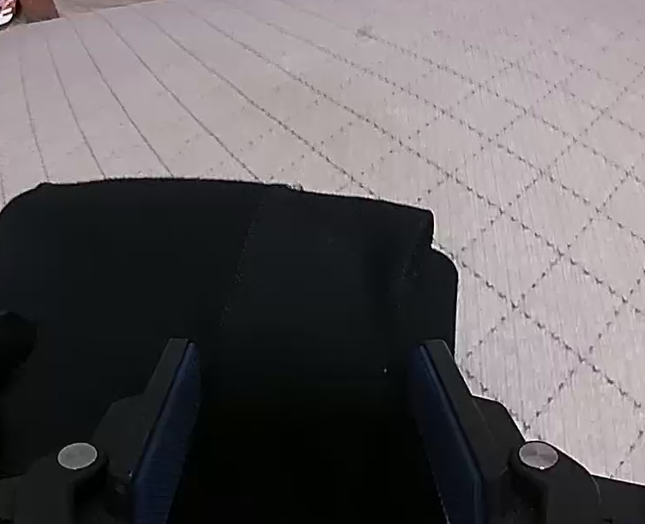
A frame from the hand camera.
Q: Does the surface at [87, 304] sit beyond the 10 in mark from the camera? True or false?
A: false
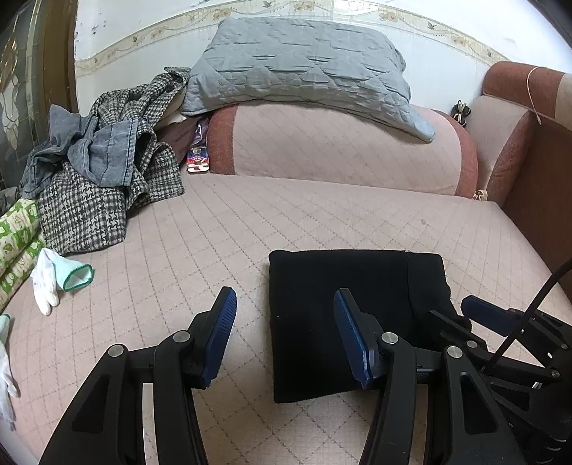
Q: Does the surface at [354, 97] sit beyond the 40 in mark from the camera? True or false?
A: false
